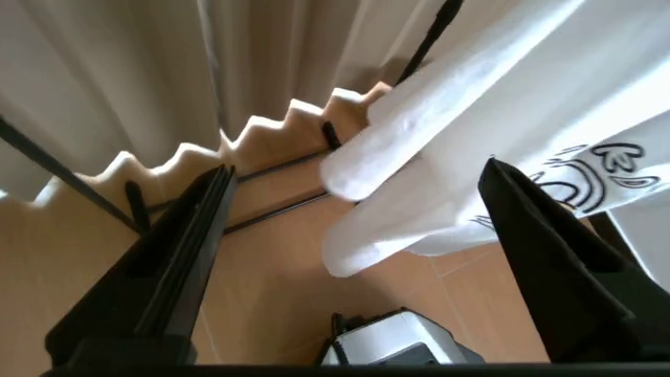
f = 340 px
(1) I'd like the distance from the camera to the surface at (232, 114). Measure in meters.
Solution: 1.116 m.
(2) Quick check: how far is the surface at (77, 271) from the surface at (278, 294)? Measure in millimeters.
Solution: 629 mm.
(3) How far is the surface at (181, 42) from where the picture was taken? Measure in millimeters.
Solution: 757 mm.
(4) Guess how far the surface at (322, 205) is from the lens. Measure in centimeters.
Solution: 128.2 cm.
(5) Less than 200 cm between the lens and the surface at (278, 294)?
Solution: Yep.
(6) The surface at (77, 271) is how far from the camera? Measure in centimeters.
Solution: 105.1 cm.
